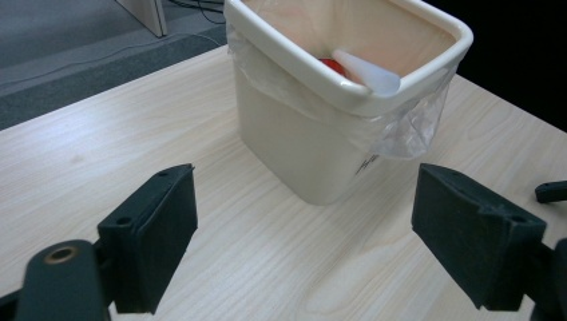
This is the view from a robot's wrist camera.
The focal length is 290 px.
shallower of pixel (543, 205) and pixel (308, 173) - pixel (308, 173)
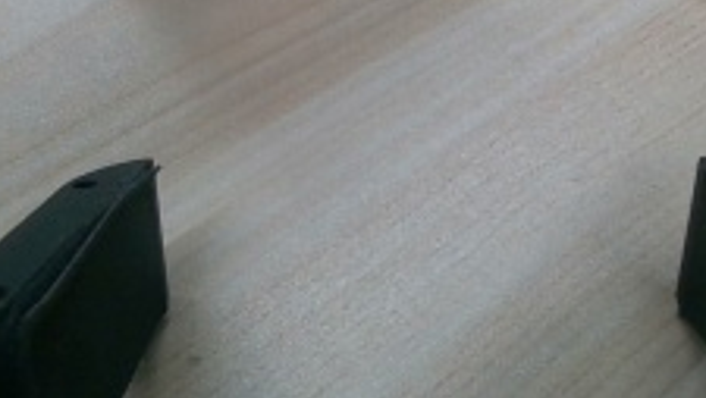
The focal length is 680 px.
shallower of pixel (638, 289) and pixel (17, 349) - pixel (17, 349)
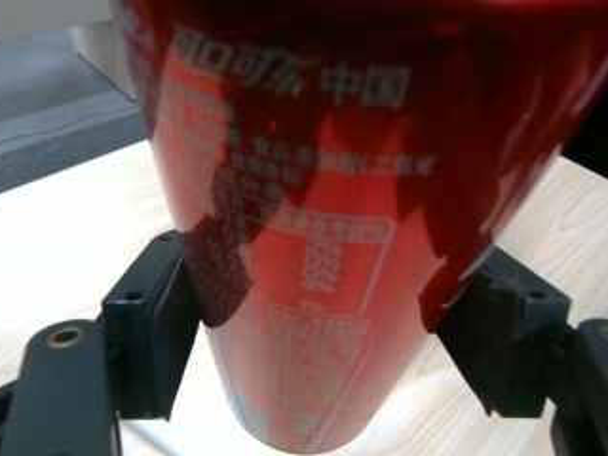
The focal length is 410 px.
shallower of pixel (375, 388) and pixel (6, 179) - pixel (375, 388)
